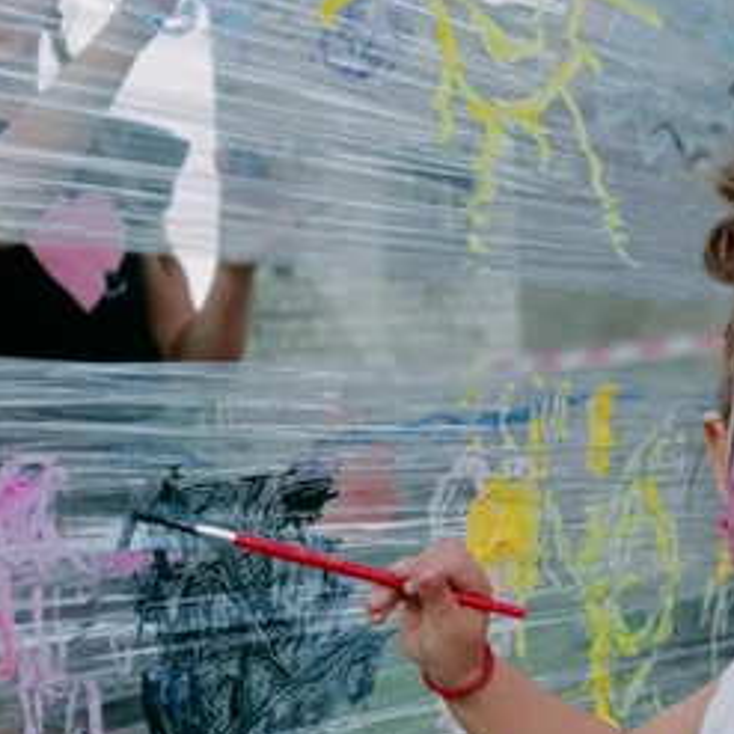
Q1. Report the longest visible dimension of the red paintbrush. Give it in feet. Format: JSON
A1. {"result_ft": 0.6}

